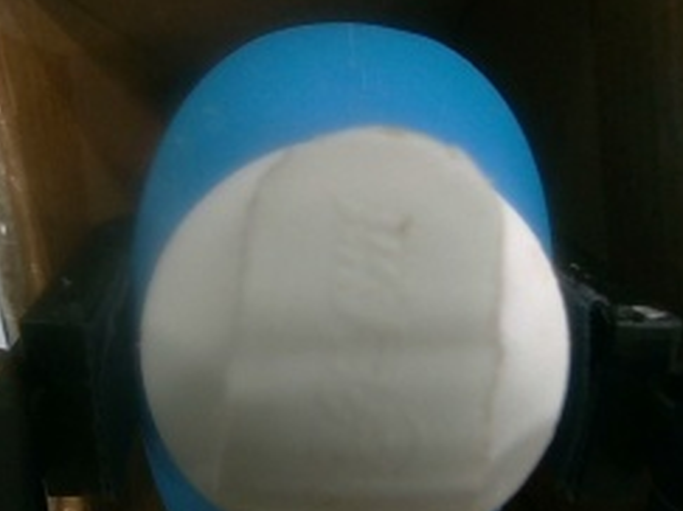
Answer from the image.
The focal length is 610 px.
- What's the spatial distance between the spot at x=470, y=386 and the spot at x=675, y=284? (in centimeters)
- I'd say 2.9 centimeters.
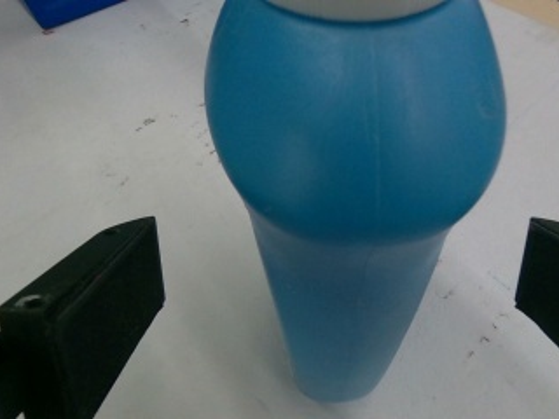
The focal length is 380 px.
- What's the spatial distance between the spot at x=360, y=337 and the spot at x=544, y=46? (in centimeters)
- I'd say 35.1 centimeters.
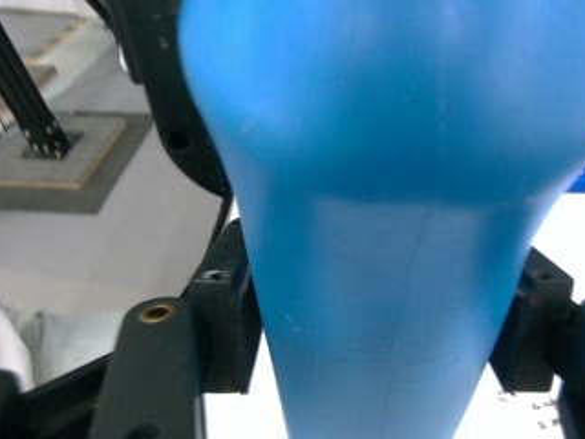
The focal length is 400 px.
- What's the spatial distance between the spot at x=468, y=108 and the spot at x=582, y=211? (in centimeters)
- I'd say 41.3 centimeters.
